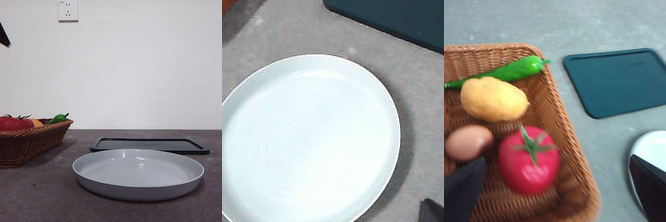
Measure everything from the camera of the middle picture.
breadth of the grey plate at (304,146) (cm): 18
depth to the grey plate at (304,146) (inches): 16
